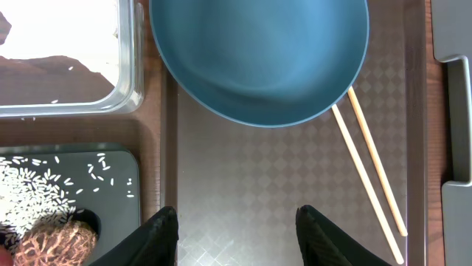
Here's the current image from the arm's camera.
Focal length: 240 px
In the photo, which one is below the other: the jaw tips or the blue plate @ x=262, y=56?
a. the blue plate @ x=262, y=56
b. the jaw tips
b.
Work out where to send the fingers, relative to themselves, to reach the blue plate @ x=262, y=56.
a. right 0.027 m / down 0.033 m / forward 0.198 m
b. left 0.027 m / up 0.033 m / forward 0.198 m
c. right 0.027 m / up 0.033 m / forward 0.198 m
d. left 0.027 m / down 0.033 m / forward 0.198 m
c.
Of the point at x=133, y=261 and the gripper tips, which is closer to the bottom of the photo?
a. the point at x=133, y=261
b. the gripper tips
a.
